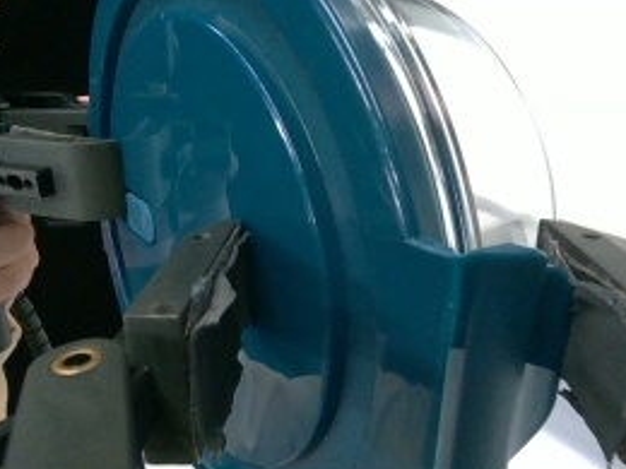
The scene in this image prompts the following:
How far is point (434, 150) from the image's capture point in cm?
7.0

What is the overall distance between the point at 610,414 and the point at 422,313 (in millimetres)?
30

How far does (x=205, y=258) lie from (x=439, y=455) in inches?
1.71

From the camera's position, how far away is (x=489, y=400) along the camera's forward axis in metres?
0.067

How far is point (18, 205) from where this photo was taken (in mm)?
162

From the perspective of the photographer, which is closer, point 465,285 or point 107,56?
point 465,285

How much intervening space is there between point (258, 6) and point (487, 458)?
0.250ft

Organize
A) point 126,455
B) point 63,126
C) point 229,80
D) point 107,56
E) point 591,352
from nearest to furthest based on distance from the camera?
point 126,455, point 591,352, point 229,80, point 107,56, point 63,126

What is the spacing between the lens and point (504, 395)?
6.8cm

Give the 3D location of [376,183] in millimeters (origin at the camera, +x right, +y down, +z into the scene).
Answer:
(9, -7, 69)

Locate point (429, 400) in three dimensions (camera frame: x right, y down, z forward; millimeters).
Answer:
(15, 22, 67)

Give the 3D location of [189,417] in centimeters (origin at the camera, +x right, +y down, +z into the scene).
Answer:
(-1.6, 2.3, 6.8)

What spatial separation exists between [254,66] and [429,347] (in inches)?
2.09

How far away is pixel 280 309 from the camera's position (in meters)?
0.091

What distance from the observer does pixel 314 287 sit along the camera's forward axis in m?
0.082

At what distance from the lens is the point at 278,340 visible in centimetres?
9.4

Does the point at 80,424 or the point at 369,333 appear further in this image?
the point at 369,333

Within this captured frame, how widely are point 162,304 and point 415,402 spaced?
0.117 feet

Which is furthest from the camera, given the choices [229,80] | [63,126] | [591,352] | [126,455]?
[63,126]

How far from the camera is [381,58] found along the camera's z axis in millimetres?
71

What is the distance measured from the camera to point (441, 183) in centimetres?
6.9

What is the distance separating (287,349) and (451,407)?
35 millimetres

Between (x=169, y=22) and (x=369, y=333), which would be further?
(x=169, y=22)
